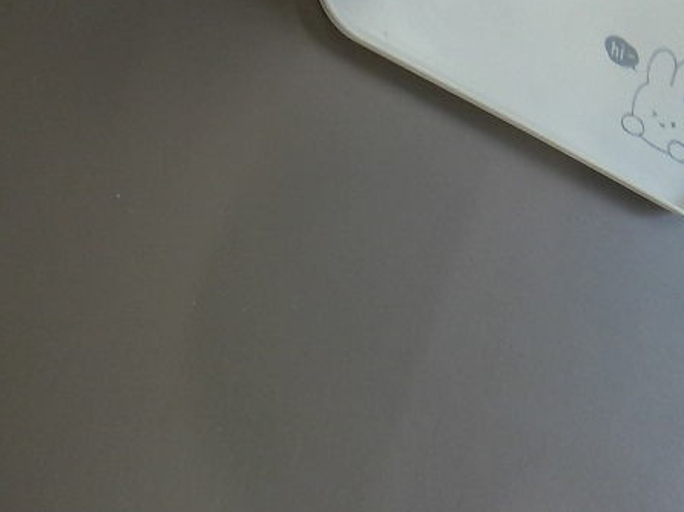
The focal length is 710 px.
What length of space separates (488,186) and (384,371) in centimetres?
12.2

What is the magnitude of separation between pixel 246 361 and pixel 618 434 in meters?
0.25

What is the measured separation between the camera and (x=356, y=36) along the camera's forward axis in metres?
0.37

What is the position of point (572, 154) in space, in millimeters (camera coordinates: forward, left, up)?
(427, -137, 60)

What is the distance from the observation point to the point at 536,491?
42.5 centimetres

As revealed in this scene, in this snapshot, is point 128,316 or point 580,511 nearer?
point 128,316

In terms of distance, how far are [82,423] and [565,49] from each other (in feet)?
1.11

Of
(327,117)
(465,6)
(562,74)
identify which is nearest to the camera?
(327,117)

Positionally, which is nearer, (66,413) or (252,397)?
(66,413)

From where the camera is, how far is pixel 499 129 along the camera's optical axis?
414 millimetres

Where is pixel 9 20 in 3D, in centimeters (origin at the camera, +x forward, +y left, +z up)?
(31.4, 14.7, 10.4)

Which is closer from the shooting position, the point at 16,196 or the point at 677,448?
the point at 16,196

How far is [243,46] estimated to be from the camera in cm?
35.5

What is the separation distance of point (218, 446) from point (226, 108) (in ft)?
0.55

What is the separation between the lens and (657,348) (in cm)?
46.2

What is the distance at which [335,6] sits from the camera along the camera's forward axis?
366 mm

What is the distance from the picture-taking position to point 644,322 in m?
0.46

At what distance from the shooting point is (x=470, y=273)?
0.41 m

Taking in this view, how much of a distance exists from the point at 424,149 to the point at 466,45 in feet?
0.21

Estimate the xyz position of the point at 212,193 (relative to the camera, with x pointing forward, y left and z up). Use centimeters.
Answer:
(34.9, 6.4, 3.0)

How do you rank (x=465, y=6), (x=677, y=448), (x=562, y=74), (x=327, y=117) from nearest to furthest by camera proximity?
(x=327, y=117) → (x=465, y=6) → (x=562, y=74) → (x=677, y=448)

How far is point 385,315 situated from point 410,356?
0.03 m

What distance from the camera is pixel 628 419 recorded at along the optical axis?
453mm
